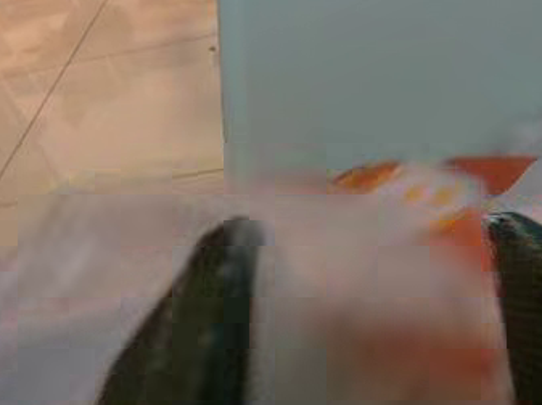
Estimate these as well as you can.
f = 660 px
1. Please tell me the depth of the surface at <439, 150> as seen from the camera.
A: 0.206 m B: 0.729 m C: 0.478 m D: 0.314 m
D
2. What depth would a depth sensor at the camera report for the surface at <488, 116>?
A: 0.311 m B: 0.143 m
A
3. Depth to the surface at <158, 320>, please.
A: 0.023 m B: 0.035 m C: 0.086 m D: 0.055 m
C
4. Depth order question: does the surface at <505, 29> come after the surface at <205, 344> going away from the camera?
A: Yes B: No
A
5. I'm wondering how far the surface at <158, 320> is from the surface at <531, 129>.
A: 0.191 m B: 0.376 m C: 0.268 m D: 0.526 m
C
